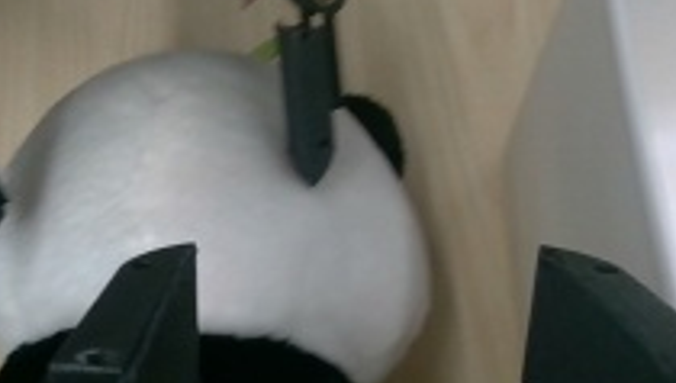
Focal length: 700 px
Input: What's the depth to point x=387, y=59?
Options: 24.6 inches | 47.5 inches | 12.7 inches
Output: 12.7 inches
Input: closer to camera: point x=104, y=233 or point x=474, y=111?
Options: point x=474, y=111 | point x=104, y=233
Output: point x=104, y=233
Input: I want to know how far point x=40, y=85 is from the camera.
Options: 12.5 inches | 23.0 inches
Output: 12.5 inches
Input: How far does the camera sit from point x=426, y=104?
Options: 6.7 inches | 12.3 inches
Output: 12.3 inches
